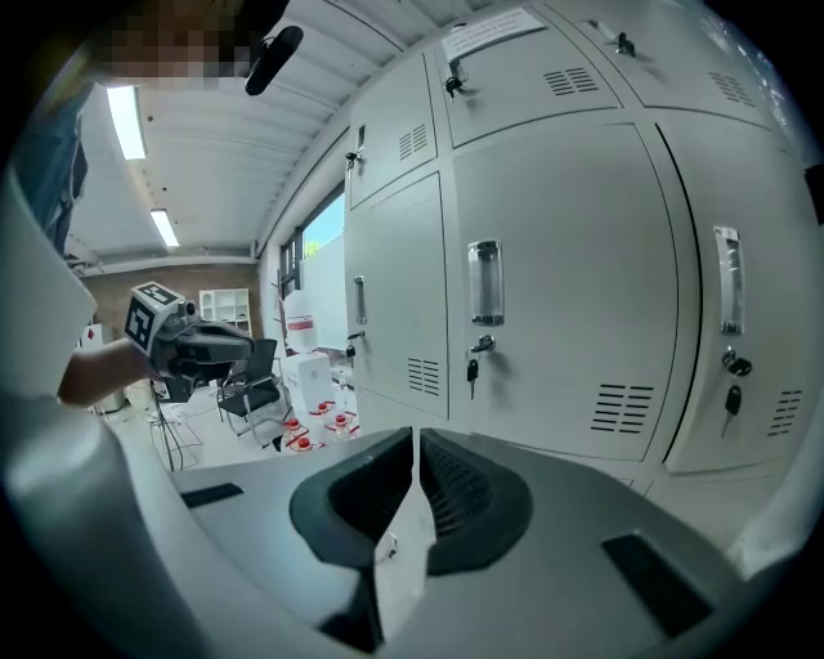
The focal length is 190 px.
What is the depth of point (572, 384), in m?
0.196
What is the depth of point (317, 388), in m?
1.477
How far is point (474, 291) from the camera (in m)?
0.268
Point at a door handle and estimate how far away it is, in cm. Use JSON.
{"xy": [484, 281], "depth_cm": 25.6}
